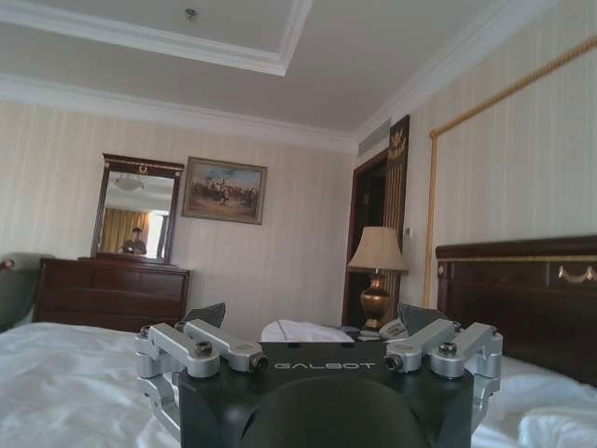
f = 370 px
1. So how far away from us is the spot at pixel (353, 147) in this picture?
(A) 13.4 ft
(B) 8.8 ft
A
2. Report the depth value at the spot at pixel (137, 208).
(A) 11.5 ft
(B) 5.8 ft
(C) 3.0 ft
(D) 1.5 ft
A
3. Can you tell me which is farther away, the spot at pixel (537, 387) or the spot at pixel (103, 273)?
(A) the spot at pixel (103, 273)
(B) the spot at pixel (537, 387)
A
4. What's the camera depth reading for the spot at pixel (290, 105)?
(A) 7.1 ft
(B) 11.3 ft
B
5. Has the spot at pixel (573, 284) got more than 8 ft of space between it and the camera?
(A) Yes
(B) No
B
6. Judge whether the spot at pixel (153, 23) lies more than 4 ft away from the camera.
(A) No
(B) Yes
B
